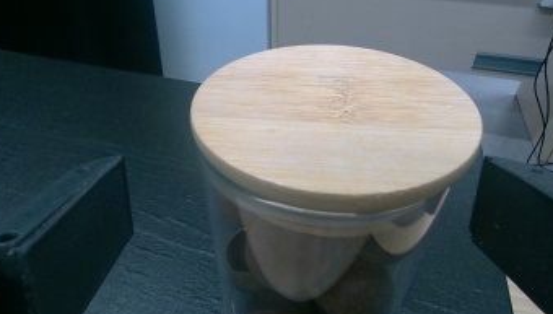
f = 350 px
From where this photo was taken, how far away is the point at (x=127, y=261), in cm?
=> 16 centimetres
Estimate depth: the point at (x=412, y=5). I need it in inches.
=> 52 inches
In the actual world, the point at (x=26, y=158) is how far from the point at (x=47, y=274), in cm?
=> 20 centimetres
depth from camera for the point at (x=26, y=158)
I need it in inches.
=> 9 inches
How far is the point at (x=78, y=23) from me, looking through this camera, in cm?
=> 132 centimetres
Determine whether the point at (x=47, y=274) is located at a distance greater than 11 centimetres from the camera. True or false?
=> false
